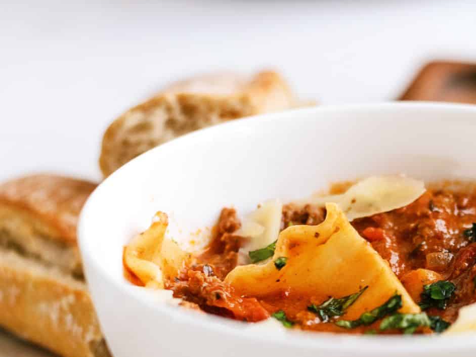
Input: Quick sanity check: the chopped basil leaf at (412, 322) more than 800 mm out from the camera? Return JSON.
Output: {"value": false}
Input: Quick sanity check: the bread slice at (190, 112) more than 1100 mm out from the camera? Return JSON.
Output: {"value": false}
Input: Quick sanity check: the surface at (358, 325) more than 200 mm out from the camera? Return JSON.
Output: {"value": true}
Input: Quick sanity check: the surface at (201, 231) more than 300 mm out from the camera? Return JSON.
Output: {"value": true}
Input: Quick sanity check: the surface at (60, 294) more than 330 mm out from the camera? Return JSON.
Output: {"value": true}
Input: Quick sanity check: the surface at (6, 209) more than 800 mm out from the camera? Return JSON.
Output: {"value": false}
